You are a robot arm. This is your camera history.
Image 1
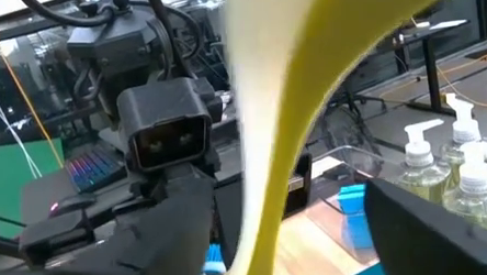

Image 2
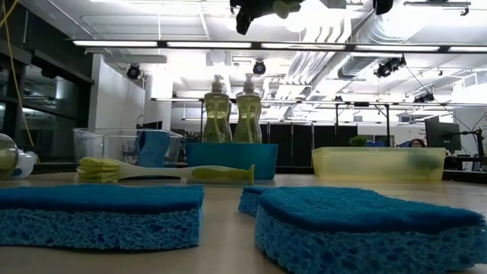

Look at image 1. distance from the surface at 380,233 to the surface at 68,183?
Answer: 1.30 m
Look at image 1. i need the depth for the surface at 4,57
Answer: 3.40 m
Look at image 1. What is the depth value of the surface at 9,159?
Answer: 3.29 m
